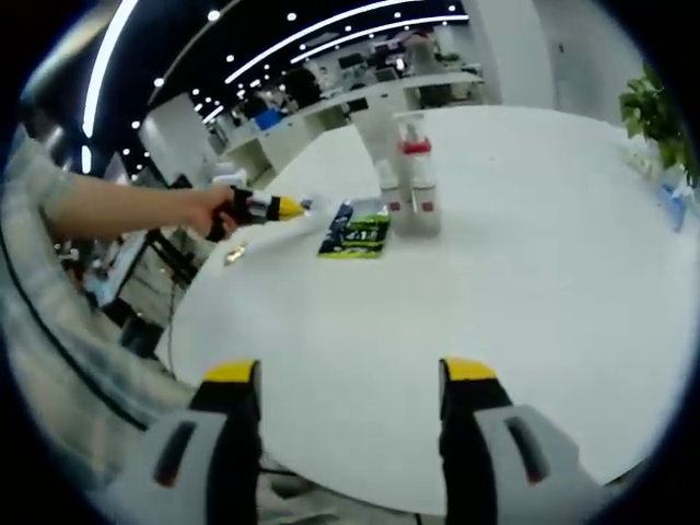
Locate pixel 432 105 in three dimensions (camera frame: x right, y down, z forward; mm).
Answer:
(1188, -2248, 2610)

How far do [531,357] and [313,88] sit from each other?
3.98 m

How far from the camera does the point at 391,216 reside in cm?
33.8

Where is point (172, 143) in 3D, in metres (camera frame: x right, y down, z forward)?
(-3.277, -2.158, 2.851)

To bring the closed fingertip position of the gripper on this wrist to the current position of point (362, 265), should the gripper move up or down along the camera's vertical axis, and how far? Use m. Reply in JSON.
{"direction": "up", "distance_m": 0.049}

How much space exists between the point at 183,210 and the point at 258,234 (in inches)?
9.13

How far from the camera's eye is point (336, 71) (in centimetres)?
404.2

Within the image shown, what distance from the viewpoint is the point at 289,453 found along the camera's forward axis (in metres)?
0.18

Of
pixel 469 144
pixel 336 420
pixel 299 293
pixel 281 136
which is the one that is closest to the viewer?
pixel 336 420

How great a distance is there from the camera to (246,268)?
1.472 ft

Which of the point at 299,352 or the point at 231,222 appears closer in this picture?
the point at 299,352

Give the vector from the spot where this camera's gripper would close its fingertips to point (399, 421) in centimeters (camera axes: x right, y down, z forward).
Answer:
(3.7, 10.2, 5.4)

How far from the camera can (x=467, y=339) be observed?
222 mm

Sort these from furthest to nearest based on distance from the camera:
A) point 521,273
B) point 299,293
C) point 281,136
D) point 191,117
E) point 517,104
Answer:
1. point 191,117
2. point 281,136
3. point 517,104
4. point 299,293
5. point 521,273

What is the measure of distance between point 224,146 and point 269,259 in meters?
3.84

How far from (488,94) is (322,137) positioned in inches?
101.97

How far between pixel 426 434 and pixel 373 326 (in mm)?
148

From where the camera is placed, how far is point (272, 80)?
407.2 cm

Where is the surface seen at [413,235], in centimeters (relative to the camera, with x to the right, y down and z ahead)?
(9.9, -3.9, 34.6)

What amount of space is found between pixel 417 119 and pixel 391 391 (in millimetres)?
322

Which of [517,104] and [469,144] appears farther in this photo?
[517,104]

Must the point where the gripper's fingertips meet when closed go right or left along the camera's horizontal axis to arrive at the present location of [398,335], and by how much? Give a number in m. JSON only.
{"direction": "right", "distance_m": 0.046}

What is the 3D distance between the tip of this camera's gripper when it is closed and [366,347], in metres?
0.14

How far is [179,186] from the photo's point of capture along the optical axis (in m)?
3.38

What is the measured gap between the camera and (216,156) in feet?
10.10

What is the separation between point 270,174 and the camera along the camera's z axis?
328.3 cm
